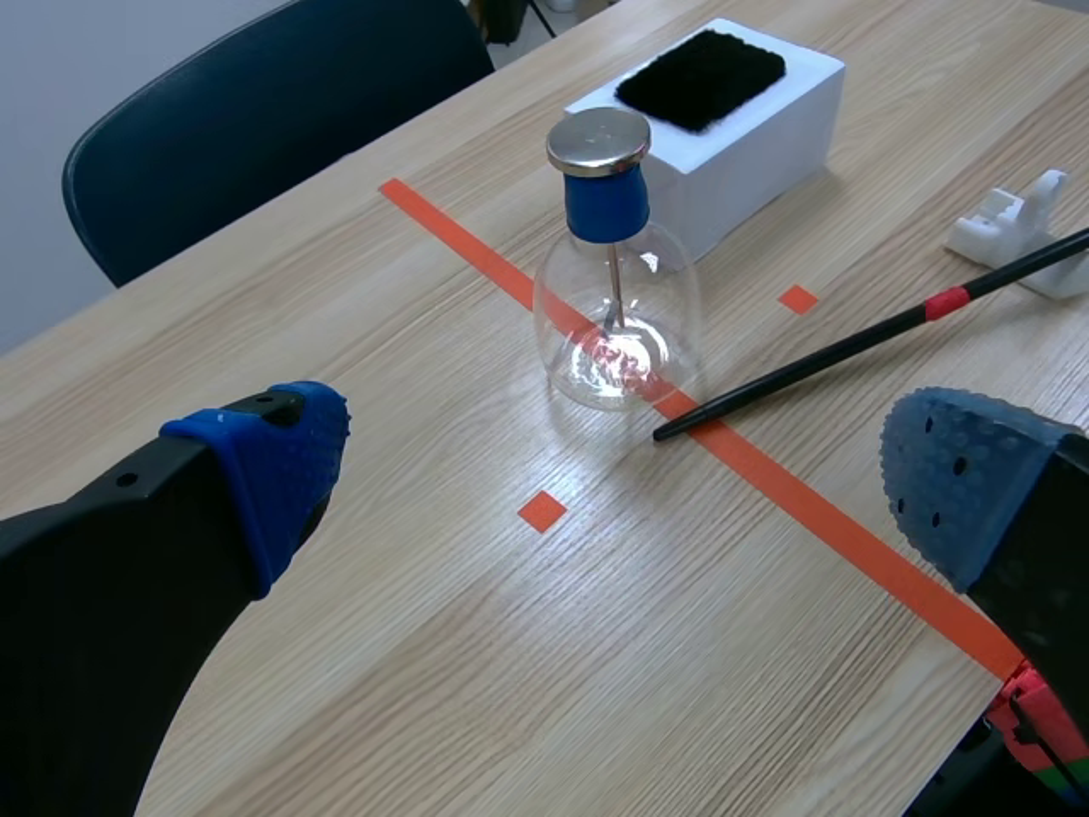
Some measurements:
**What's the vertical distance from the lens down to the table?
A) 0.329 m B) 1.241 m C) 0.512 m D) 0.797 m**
A) 0.329 m

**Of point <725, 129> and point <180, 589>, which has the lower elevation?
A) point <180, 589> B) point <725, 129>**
B) point <725, 129>

